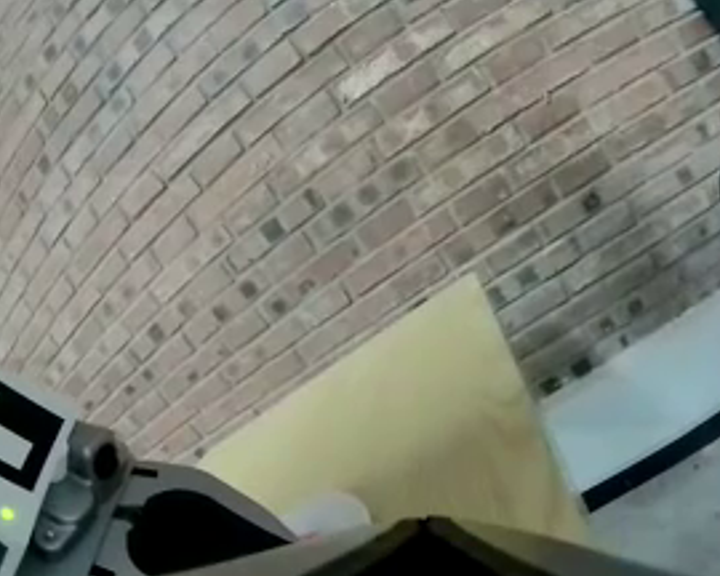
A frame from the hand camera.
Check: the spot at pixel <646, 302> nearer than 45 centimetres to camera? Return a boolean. False
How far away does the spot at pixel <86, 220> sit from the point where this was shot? 85.4 centimetres.
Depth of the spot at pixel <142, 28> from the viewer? 71.9 centimetres.
